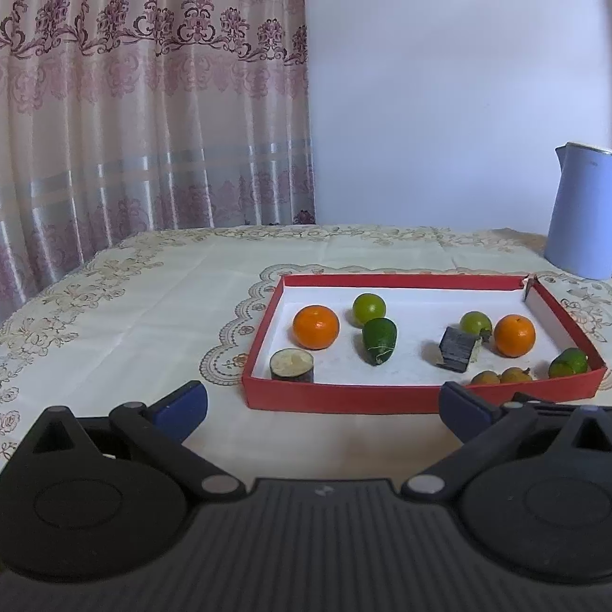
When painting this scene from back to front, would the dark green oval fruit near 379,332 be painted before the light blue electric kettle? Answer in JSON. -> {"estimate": "no"}
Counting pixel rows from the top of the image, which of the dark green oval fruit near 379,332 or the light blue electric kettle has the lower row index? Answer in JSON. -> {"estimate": "the light blue electric kettle"}
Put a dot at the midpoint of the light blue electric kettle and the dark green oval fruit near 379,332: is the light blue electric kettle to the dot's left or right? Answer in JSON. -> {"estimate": "right"}
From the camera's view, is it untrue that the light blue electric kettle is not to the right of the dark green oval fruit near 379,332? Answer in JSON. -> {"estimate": "yes"}
